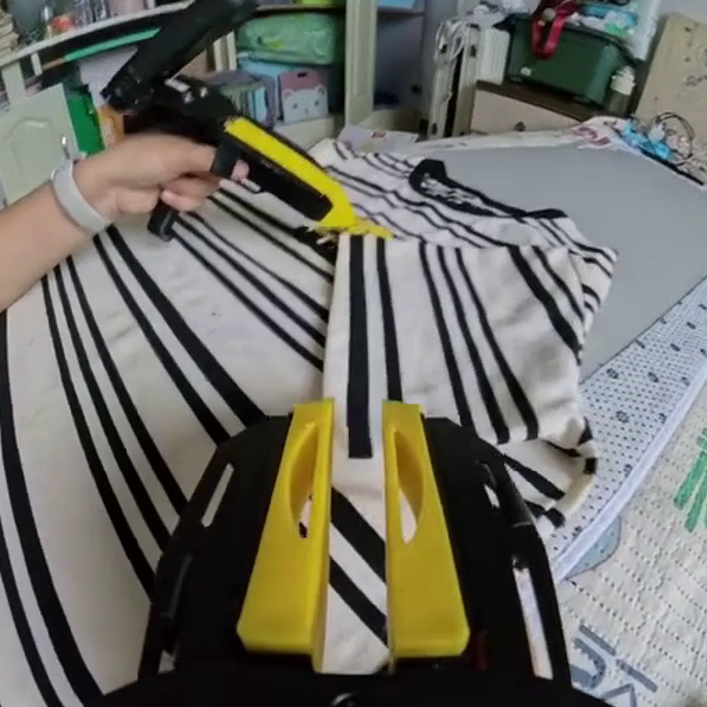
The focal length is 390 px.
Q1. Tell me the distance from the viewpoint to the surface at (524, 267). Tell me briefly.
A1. Around 39.6 centimeters.

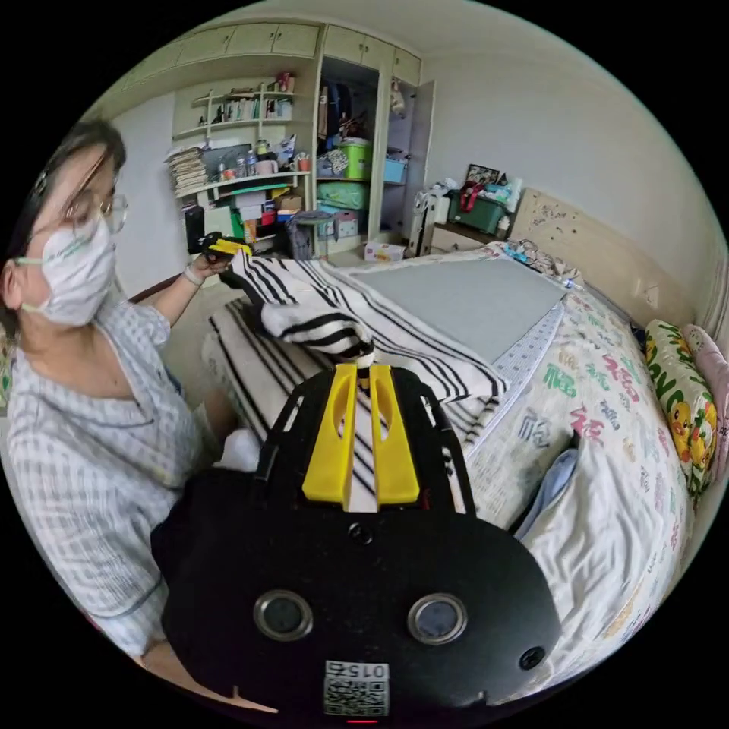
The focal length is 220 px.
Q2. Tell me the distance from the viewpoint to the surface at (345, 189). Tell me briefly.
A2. Around 210.1 centimeters.

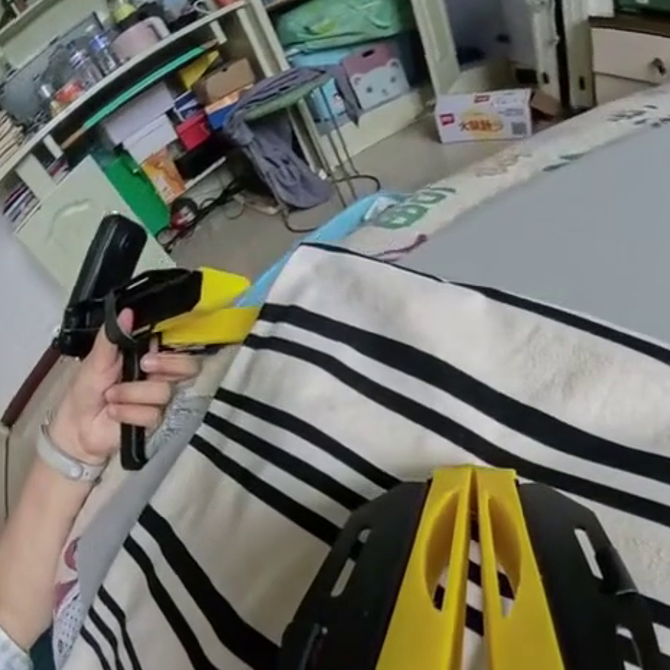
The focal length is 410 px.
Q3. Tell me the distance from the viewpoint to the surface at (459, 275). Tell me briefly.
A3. Around 32.6 centimeters.

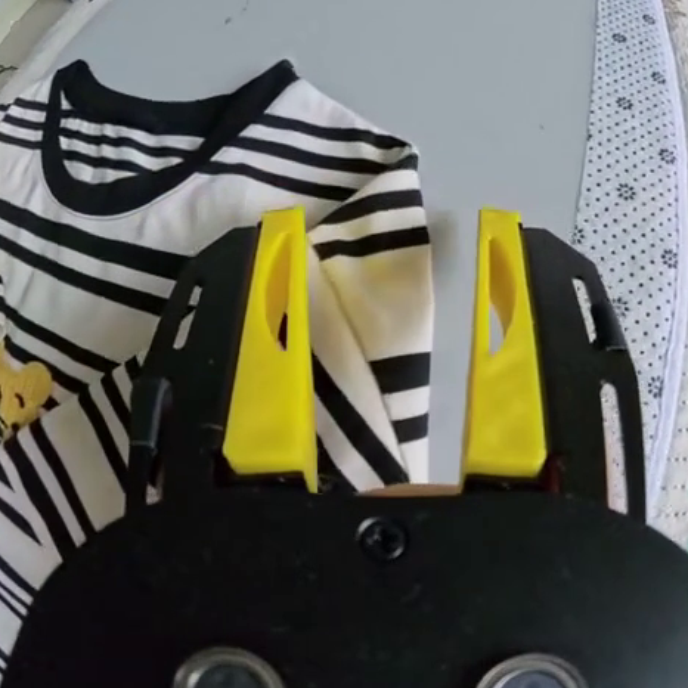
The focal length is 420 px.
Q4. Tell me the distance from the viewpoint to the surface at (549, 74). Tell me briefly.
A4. Around 22.9 centimeters.

